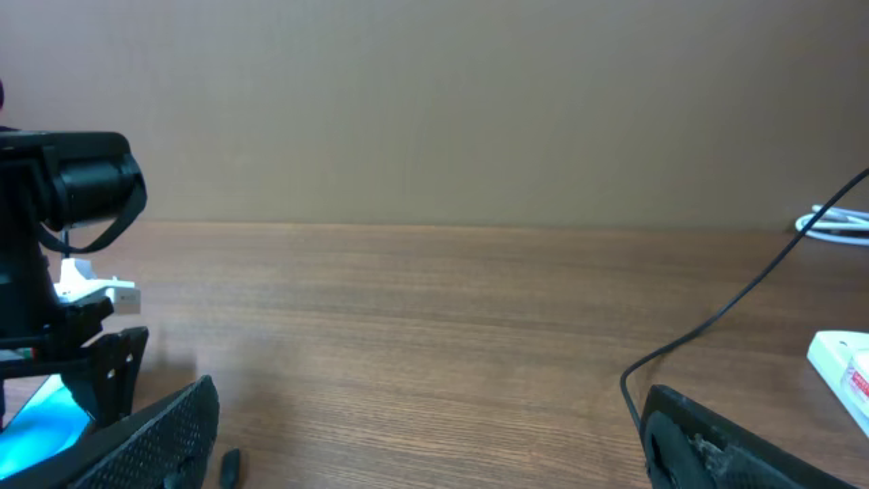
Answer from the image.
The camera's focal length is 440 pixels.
Before approaching the connector at pixel (x=232, y=466), the arm must first move 5.3 inches to the left and 7.4 inches down.
Along the tool axis, the connector at pixel (x=232, y=466) sits beyond the tool tip by 5.2 inches.
